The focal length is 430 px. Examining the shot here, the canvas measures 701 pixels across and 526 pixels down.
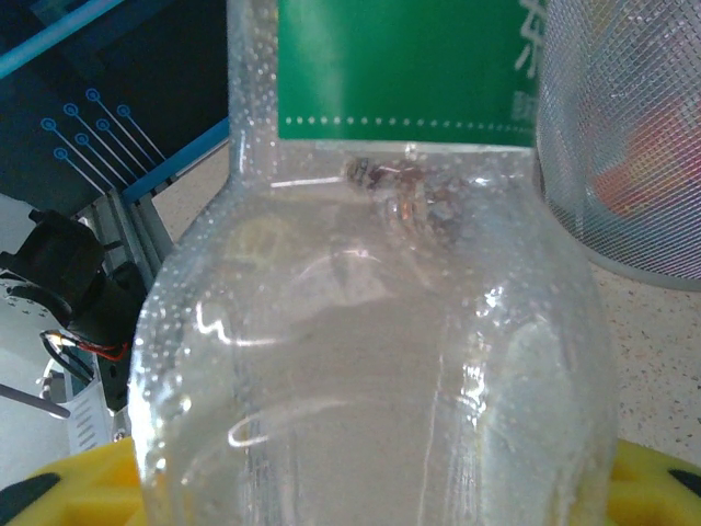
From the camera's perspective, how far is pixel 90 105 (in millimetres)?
611

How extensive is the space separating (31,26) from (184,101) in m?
0.202

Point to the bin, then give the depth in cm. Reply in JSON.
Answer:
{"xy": [624, 132], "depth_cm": 22.4}

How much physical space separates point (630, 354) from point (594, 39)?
0.200m

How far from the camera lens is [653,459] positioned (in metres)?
0.065

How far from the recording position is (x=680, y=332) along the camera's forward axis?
28.3 cm

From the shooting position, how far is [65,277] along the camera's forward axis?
0.367 meters

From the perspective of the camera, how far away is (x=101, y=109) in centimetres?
62.1

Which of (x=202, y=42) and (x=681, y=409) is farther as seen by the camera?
(x=202, y=42)

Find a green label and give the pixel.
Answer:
(400,66)

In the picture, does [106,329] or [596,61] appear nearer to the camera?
[596,61]

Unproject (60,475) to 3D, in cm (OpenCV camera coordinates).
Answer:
(-4.3, 3.1, 6.2)

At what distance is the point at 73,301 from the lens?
0.376 meters

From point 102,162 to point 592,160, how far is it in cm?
67.5

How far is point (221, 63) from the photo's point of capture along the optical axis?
26.57 inches

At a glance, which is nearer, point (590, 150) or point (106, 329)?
point (590, 150)

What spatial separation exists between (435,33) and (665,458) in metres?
0.075

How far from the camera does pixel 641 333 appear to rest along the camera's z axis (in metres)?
0.291

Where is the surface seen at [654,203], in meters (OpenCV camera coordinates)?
(0.175, -0.037, 0.246)
